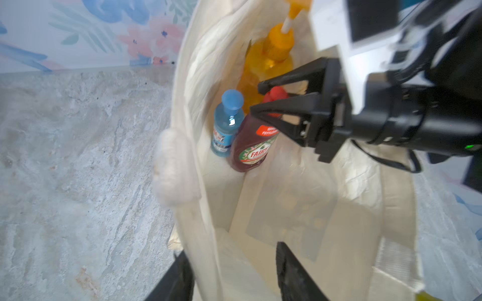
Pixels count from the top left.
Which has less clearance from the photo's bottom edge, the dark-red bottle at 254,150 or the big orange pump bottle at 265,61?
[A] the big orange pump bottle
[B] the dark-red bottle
B
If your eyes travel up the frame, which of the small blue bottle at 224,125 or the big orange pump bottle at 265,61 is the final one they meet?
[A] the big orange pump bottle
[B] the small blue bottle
A
